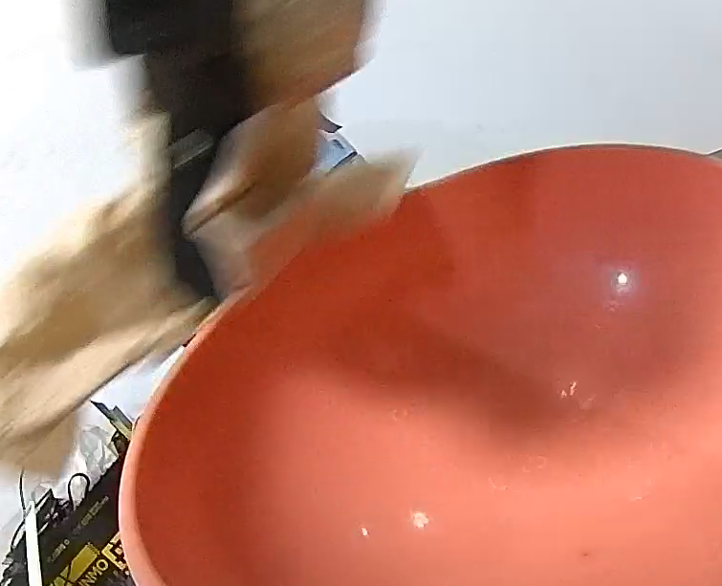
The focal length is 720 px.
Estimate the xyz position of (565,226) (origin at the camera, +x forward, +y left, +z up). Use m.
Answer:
(0.174, -0.052, 0.018)

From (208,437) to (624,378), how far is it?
0.331 feet

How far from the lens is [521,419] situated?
0.172 metres

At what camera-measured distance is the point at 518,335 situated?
0.179 m

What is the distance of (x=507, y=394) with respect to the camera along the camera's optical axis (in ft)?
0.578

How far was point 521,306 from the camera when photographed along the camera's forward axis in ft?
0.589

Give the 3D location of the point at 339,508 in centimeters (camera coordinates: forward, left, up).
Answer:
(16.6, 0.6, -5.2)

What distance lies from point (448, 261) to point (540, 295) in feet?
0.085

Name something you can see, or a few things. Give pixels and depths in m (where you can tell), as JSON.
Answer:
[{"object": "coral-red bowl", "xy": [504, 418], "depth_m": 0.174}, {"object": "cloth", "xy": [94, 310]}]

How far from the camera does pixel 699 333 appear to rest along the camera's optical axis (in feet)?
0.494

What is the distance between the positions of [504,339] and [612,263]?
3.5 centimetres

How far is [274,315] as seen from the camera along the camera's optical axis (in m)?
0.175

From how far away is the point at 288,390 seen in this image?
0.571ft

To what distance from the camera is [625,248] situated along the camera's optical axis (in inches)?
6.59

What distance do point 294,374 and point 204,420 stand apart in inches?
1.13
